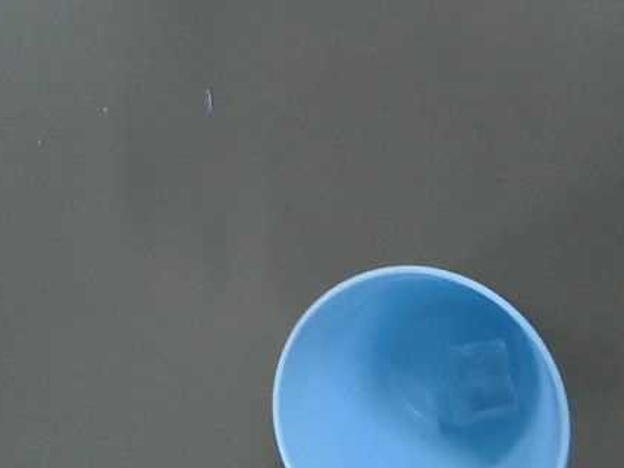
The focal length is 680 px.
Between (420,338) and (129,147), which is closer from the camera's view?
(420,338)

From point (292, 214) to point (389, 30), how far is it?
3.59 inches

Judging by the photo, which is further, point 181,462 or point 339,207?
point 181,462

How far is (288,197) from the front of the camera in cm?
30.2

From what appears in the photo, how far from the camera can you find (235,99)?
311 millimetres

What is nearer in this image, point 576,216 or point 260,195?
point 576,216

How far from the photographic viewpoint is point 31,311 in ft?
1.133

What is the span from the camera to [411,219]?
11.20 inches

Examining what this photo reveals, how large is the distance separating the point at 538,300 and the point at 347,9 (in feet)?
0.484

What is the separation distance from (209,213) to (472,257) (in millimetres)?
120

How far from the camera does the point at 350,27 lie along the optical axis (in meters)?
0.293

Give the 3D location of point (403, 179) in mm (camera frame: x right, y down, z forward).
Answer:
(39, -23, 286)

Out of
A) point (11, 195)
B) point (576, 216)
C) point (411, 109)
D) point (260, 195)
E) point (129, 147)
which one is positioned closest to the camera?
point (576, 216)

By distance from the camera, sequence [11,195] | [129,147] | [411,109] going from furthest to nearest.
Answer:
1. [11,195]
2. [129,147]
3. [411,109]

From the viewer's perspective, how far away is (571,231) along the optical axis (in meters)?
0.264

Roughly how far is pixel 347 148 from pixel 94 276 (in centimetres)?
13.9

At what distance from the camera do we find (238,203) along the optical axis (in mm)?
310

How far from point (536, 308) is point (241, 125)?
0.150 meters

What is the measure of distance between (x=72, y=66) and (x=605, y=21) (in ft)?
0.816

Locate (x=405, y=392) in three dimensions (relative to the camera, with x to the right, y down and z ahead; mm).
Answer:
(37, 62, 271)

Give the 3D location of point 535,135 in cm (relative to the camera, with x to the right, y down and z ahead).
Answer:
(9.0, -4.0, 26.8)

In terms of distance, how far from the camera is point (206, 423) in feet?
1.032

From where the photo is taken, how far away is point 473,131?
10.88 inches
